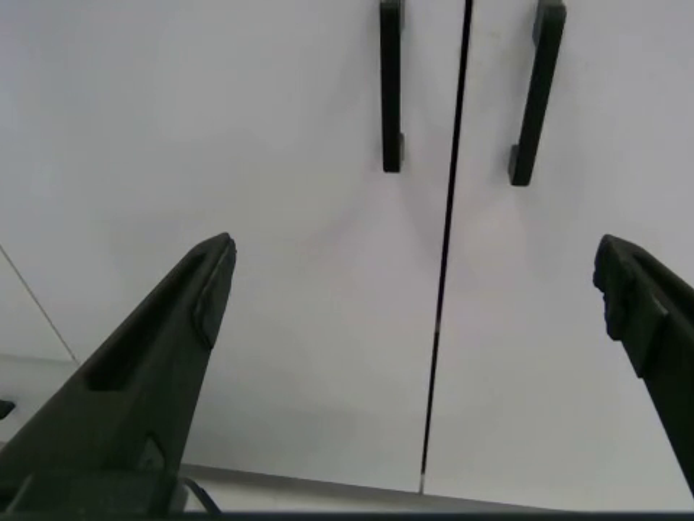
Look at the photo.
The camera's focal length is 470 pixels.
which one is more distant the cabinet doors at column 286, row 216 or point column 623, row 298 In terms of distance to the camera, between the cabinet doors at column 286, row 216 and point column 623, row 298 the larger belongs to the cabinet doors at column 286, row 216.
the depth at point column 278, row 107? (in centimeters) Point column 278, row 107 sits 28 cm from the camera.
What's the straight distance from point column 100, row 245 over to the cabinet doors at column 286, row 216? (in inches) The straight-line distance between point column 100, row 245 and the cabinet doors at column 286, row 216 is 7 in.
